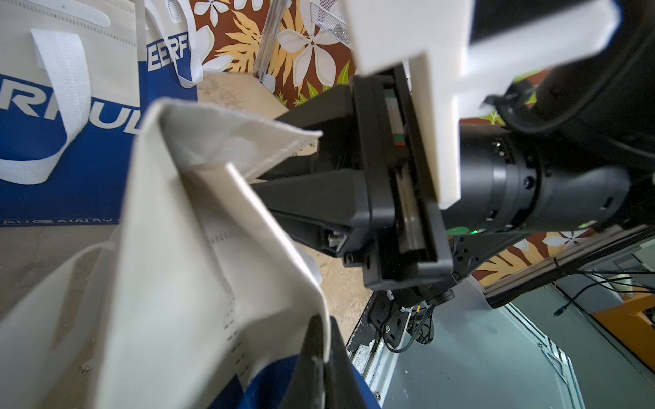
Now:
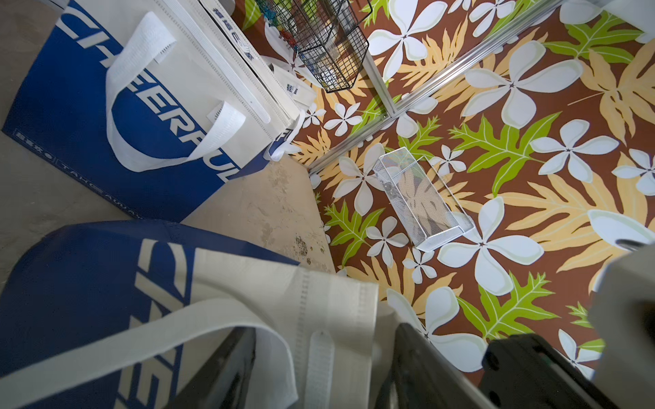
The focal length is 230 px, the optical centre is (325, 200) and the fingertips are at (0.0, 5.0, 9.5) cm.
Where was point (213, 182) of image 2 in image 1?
[126, 141]
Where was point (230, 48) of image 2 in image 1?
out of view
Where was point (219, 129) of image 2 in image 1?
[61, 71]
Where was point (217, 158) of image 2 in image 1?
[105, 113]
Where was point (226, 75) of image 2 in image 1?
out of view
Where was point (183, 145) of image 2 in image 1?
[57, 122]
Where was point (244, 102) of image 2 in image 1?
[54, 13]
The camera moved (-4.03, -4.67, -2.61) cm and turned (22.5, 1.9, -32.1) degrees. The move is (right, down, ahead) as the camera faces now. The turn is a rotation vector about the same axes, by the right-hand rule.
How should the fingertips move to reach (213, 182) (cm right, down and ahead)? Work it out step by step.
Match in image 1: (126, 141)
Lens distortion: small
With the camera's turn undone = (126, 141) rotated by (-22.5, -1.9, 32.1) degrees = (168, 137)
Parallax in x = 168 - 213 = -45 px
Pixels from centre = 168 - 325 = -157 px
Depth = (focal length · move right - pixels from centre · move ahead) / parallax = (230 · (-4.03) - (-157) · (-2.61)) / (-45) = (-926.9 - 409.77) / (-45) = -1336.67 / (-45) = 29.7 cm
Right of the camera = (x - centre x) · depth / focal length = (213 - 325) · 29.7 / 230 = -14.5 cm
Down from the camera = (y - centre y) · depth / focal length = (182 - 200) · 29.7 / 230 = -2.3 cm
Offset = (right, down, depth) - fingertips = (-14.5, -2.3, 29.7) - (0.0, 5.0, 9.5) = (-14.5, -7.3, 20.2) cm
Is that point where the fingertips would close? no
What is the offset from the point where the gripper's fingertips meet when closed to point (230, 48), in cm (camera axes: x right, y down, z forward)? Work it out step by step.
Match in image 1: out of view, so can't triangulate
Depth by eye ≈ 22.8 cm
Right of the camera ≈ -9.4 cm
Down from the camera ≈ -14.2 cm
Offset = (right, down, depth) - fingertips = (-9.4, -14.2, 22.8) - (0.0, 5.0, 9.5) = (-9.4, -19.2, 13.3) cm
Is that point where the fingertips would close? no
